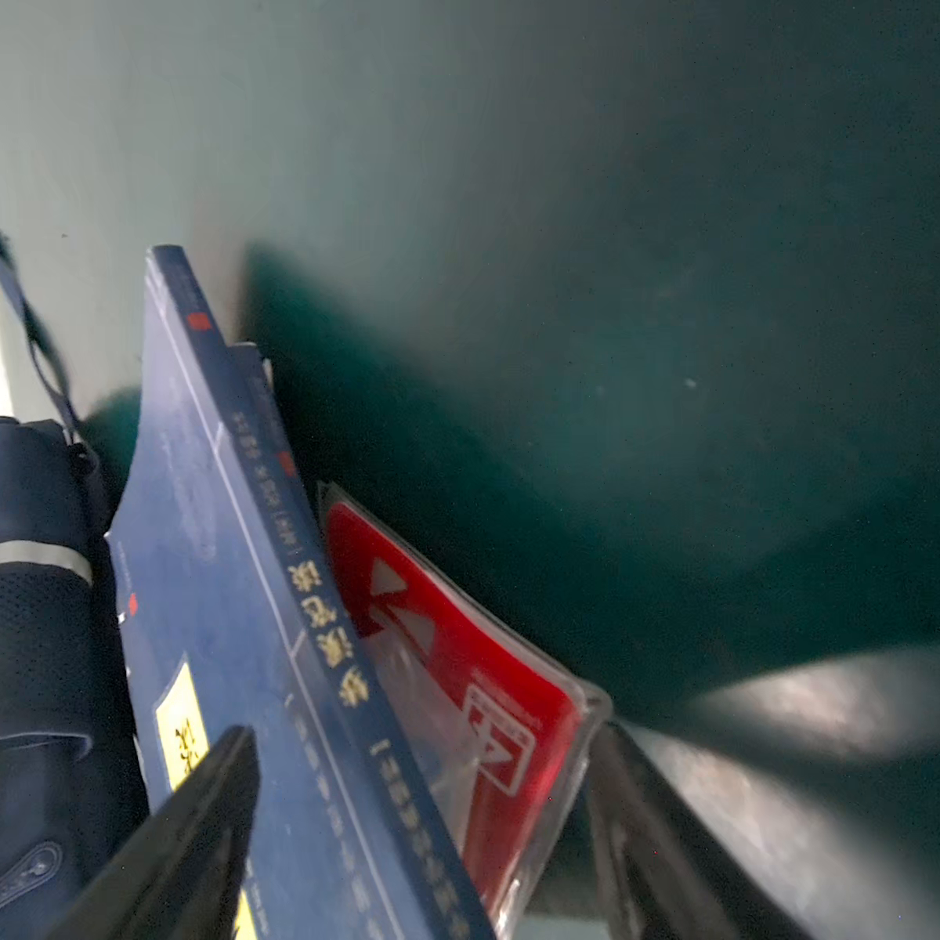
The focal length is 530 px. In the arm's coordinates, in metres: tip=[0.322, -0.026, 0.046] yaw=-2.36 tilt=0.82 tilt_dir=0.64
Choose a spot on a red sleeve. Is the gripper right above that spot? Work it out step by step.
Red sleeve: at (456, 651)
Spot straight below the gripper: (407, 758)
Gap right in the picture ~ -0.013 m (measured parallel to the ground, though from here the point appears right of the landing spot)
Gap up in the picture ~ -0.001 m
Picture right, in the arm's axes = (cos(yaw), sin(yaw)) = (cos(-2.36), sin(-2.36)) = (-0.710, -0.704)
Picture up, in the arm's axes = (-sin(yaw), cos(yaw)) = (0.704, -0.710)
Move = gap right * picture right + gap up * picture up = -0.013 * (-0.710, -0.704) + (-0.001) * (0.704, -0.710) = (0.009, 0.010) m
New position = tip + move = (0.322, -0.026) + (0.009, 0.010) = (0.331, -0.016) m
Distance to move = sqrt(0.009**2 + 0.010**2) = 0.013 m
Lined up (within 0.02 m)? 0.013 < 0.02, so yes
